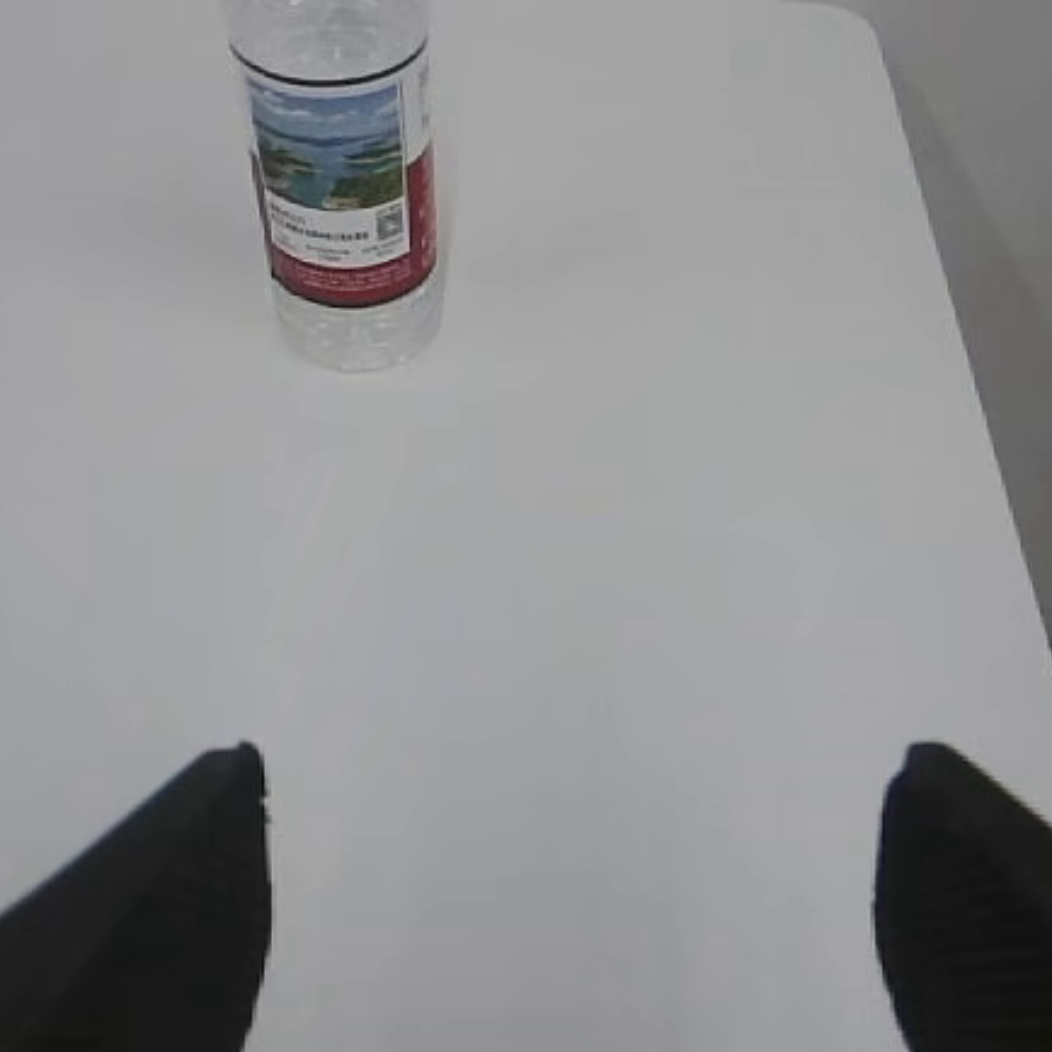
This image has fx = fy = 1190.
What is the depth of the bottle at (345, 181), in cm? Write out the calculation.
True span ≈ 6.1 cm
Edge pixels: (255, 187), (434, 177)
Span in pixels = sqrt((434 - 255)^2 + (187 - 177)^2) = 179 px
Depth = focal length * true span / span in pixels = 1190 * 6.1 / 179 = 40.6 cm
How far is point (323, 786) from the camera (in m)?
0.360
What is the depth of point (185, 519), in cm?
41.6
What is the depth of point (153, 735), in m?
0.365
